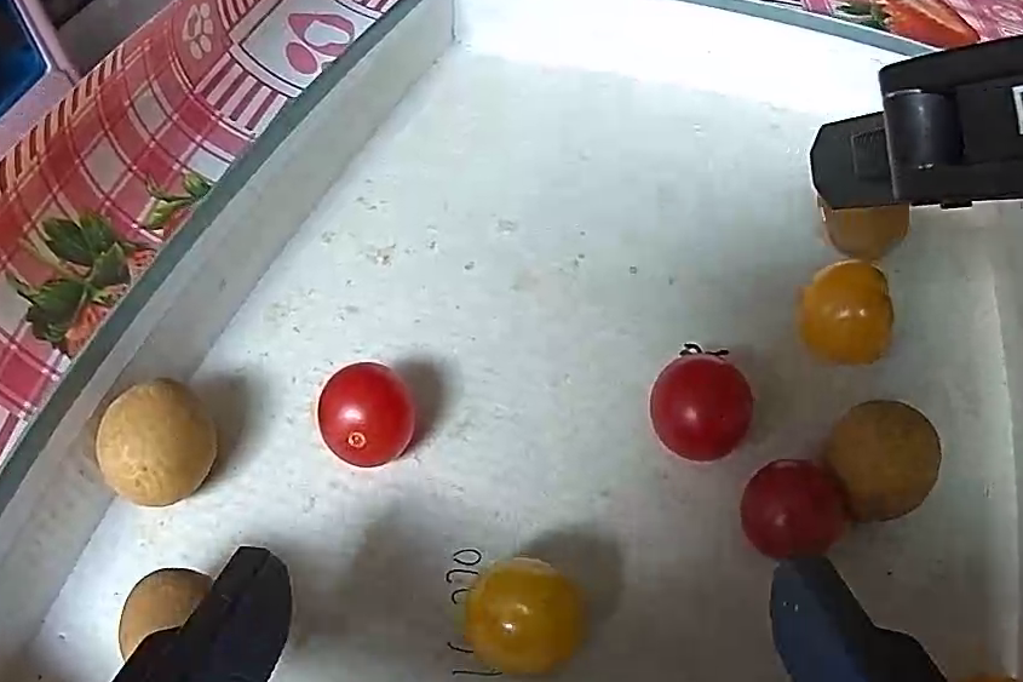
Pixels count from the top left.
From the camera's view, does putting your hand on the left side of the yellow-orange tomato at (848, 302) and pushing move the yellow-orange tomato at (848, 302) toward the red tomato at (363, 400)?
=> No
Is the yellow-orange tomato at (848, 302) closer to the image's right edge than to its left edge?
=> Yes
